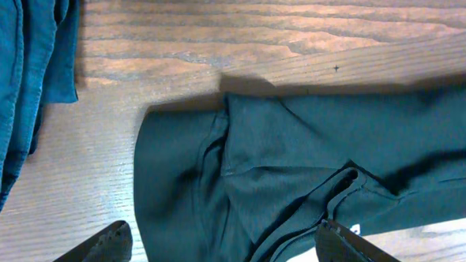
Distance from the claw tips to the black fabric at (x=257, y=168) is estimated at sixteen centimetres.
